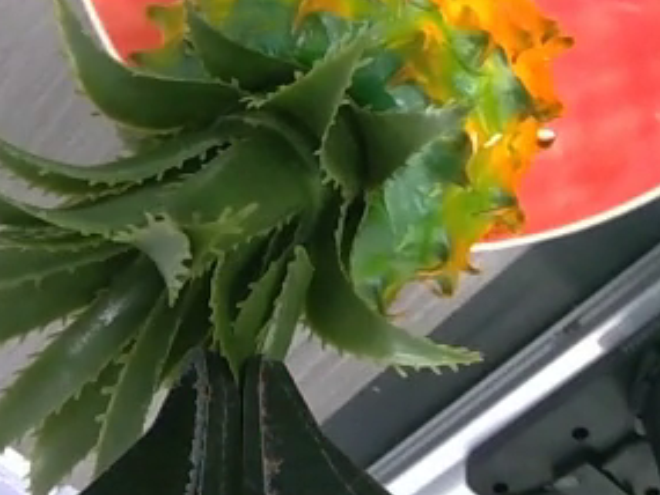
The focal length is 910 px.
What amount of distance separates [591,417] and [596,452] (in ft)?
0.06

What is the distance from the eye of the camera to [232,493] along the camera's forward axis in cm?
8.7

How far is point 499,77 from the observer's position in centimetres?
18.5

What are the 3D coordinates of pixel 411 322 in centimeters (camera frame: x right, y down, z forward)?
(3.0, 2.8, 34.2)

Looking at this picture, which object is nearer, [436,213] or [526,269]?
[436,213]

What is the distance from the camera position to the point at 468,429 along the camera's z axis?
14.42 inches

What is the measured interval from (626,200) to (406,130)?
137 millimetres

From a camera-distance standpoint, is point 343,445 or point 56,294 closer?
point 56,294

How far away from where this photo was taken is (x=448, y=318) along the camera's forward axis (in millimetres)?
343

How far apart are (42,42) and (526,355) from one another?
21.2 cm

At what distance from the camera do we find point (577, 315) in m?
0.35

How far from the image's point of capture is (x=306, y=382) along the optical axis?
0.36 meters

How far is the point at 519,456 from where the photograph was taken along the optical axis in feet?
1.19

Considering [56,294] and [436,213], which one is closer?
[56,294]

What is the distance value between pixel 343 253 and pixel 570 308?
203 millimetres

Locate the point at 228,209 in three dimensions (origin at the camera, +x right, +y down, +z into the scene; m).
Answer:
(-0.016, -0.006, 0.145)

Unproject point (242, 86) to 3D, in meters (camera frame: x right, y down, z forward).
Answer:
(-0.017, -0.030, 0.169)

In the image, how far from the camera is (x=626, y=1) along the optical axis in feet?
0.87

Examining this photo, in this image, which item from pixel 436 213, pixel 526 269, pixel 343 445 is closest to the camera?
pixel 436 213

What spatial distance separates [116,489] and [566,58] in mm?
224

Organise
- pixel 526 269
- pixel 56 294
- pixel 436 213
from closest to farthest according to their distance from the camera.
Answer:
pixel 56 294
pixel 436 213
pixel 526 269

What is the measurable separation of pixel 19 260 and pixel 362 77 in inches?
2.96

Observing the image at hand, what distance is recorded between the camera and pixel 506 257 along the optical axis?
32.6cm
